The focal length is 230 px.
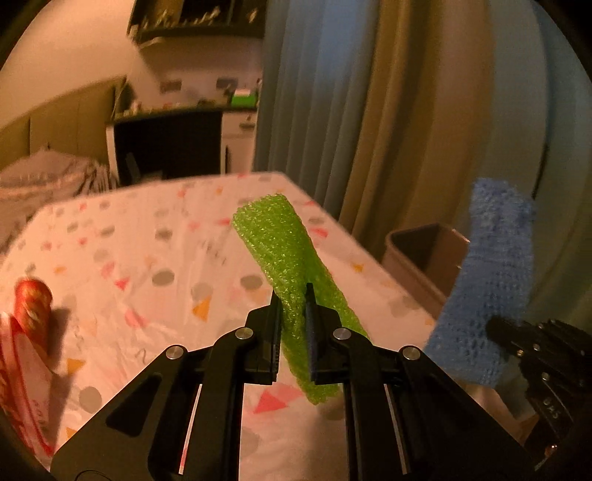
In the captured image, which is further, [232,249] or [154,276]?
[232,249]

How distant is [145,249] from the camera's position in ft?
0.975

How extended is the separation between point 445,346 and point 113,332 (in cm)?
32.1

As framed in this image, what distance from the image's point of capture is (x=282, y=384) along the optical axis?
0.175m

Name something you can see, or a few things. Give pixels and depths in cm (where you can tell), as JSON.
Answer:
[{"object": "blue sleeve", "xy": [488, 285]}, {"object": "green foam net sleeve", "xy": [281, 244]}, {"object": "red can", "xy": [32, 303]}, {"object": "bed", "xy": [148, 252], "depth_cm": 29.3}, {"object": "bin", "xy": [411, 259]}]

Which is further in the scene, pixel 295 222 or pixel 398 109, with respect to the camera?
pixel 398 109

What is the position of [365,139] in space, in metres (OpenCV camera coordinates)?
(0.176, -0.237, 0.502)

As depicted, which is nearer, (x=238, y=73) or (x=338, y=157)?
(x=338, y=157)

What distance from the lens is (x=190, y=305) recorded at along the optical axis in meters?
0.233

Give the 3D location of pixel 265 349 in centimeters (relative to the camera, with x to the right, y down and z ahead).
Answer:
(-1.0, 4.1, 7.3)

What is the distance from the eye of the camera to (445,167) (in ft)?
1.244

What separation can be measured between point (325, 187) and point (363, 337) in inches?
24.88

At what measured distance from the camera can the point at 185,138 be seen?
1236 mm

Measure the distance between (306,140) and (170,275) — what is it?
25.62 inches

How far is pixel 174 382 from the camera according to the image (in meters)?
0.052

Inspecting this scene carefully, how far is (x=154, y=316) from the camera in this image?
0.209 meters

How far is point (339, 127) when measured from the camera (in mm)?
564

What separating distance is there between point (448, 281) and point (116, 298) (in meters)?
0.607
